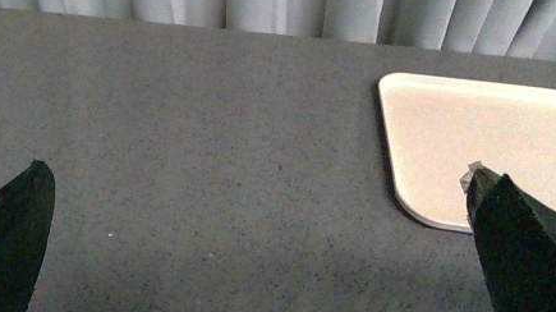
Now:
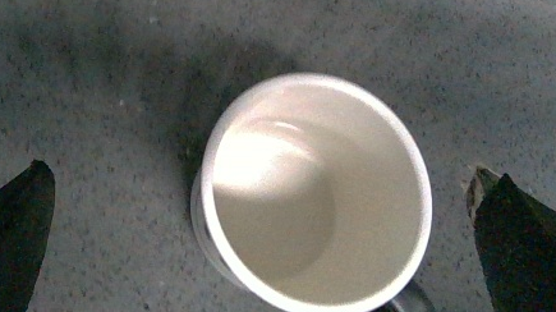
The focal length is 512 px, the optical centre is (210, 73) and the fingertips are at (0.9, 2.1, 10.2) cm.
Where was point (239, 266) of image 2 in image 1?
out of view
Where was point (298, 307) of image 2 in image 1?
out of view
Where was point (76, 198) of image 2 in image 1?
out of view
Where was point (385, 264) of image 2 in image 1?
out of view
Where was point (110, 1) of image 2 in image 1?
[159, 305]
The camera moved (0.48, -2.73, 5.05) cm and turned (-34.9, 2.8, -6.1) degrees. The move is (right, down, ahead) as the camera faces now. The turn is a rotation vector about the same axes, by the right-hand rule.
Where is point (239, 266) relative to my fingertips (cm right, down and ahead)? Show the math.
Same point in image 1: out of view, so can't triangulate
Estimated depth ≈ 17.4 cm
Right of the camera = (x - centre x) · depth / focal length = (239 - 210) · 17.4 / 512 = 1.0 cm
Down from the camera = (y - centre y) · depth / focal length = (266 - 73) · 17.4 / 512 = 6.6 cm
From the fingertips = (right, down, depth) - fingertips = (1.0, 6.6, 17.4) - (0.9, 2.1, 10.2) = (0.1, 4.5, 7.2) cm
Would the fingertips close on that exact spot? no
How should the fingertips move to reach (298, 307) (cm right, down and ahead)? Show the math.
Same point in image 1: out of view, so can't triangulate
Estimated depth ≈ 17.7 cm
Right of the camera = (x - centre x) · depth / focal length = (298 - 210) · 17.7 / 512 = 3.0 cm
Down from the camera = (y - centre y) · depth / focal length = (307 - 73) · 17.7 / 512 = 8.1 cm
From the fingertips = (right, down, depth) - fingertips = (3.0, 8.1, 17.7) - (0.9, 2.1, 10.2) = (2.1, 6.0, 7.5) cm
Would the fingertips close on that exact spot? no
